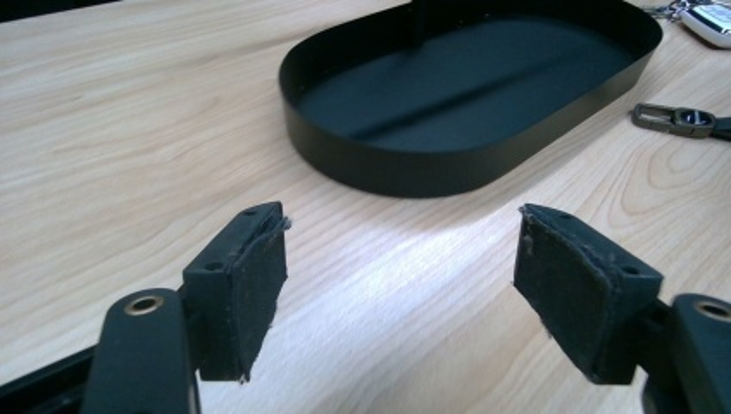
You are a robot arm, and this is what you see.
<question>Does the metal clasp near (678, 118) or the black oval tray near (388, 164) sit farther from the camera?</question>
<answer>the metal clasp</answer>
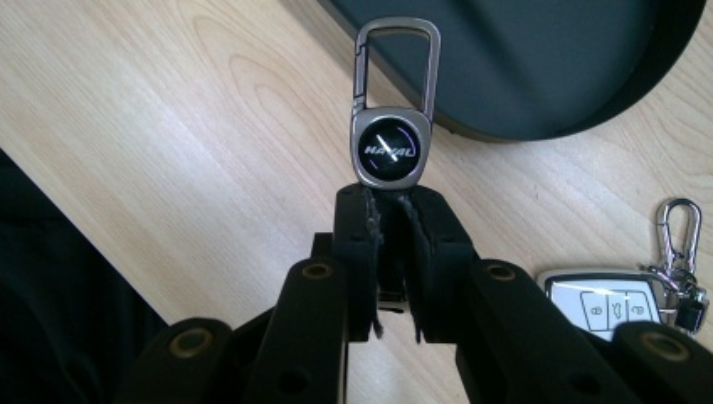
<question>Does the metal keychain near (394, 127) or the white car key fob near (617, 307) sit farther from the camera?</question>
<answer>the white car key fob</answer>
